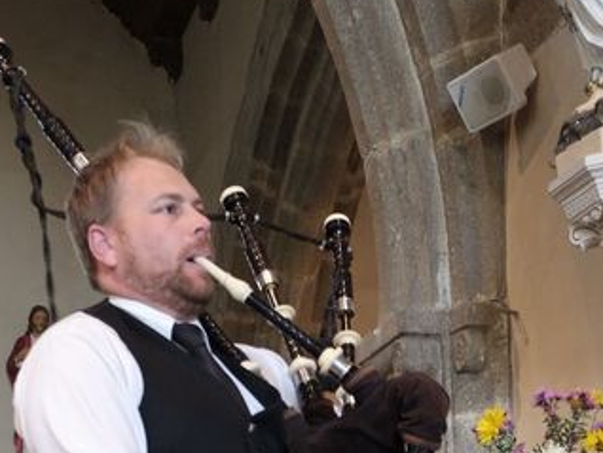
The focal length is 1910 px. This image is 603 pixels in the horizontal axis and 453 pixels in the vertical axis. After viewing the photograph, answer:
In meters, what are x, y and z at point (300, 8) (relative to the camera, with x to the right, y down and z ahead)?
(0.00, -0.85, 7.49)

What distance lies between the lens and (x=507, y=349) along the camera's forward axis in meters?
4.89

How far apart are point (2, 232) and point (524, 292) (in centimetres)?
460

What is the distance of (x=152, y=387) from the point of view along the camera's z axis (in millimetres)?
2204

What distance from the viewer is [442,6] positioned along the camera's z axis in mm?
5058

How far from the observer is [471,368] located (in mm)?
4868

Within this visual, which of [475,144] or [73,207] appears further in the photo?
[475,144]

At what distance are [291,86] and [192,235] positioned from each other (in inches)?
215

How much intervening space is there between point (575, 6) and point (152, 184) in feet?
6.37

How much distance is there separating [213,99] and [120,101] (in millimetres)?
788

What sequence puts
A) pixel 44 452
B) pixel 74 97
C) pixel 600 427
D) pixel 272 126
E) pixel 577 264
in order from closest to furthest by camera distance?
pixel 44 452 < pixel 600 427 < pixel 577 264 < pixel 272 126 < pixel 74 97

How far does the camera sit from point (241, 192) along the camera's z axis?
8.56 feet

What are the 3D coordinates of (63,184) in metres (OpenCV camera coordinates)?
(-1.13, -0.20, 9.08)

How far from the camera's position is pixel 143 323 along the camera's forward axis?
90.5 inches

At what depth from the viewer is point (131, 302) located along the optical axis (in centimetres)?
232

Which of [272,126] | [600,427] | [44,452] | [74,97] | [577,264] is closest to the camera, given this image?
[44,452]

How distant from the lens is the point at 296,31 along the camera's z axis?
7.53 meters

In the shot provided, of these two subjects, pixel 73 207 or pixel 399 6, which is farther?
pixel 399 6

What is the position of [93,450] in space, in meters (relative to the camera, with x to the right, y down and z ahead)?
(-0.23, 0.25, 2.09)

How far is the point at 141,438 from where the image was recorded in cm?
217

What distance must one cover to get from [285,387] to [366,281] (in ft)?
24.0

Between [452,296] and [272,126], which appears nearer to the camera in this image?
[452,296]

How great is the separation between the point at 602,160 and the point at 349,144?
4117mm
